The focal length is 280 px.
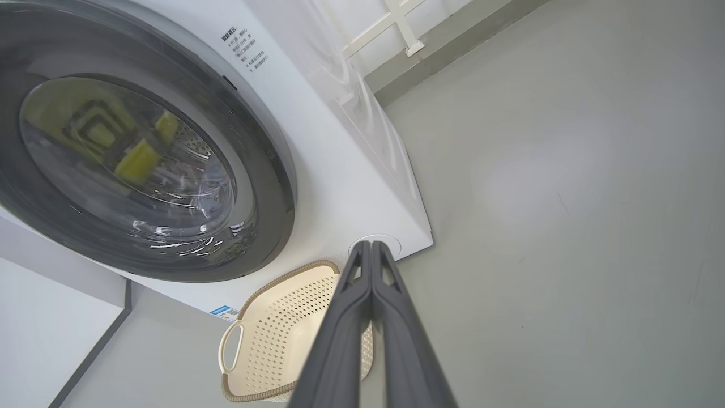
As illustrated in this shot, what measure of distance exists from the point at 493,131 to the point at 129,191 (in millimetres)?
791

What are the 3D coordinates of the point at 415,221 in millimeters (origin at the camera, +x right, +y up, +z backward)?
(101, -29, -510)

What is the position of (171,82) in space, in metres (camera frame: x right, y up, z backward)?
(-0.193, 0.128, -0.276)

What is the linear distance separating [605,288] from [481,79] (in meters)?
0.721

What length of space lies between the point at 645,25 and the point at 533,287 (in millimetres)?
702

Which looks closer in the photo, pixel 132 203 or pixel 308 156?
pixel 308 156

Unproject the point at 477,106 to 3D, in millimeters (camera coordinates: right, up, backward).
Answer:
(338, 290, -788)

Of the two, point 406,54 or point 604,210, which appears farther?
point 406,54

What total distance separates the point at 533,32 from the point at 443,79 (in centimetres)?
30.5

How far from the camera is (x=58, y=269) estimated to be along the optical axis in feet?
4.458

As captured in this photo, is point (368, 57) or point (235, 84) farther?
point (368, 57)

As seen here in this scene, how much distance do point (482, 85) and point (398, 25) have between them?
1.457 ft

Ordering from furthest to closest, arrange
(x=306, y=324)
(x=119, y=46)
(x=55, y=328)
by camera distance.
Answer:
(x=55, y=328) > (x=306, y=324) > (x=119, y=46)

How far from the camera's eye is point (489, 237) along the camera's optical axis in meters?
0.513

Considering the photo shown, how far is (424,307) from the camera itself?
19.75 inches

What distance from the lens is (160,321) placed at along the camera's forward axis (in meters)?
1.181

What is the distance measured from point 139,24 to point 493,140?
67.6cm

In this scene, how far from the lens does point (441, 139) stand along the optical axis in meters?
0.789

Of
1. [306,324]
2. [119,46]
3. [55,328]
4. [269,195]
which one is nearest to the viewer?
[119,46]

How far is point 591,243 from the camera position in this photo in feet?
1.325

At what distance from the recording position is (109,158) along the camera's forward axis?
1.420ft

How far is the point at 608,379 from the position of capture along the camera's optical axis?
0.984 feet

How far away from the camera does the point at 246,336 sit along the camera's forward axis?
1.928ft
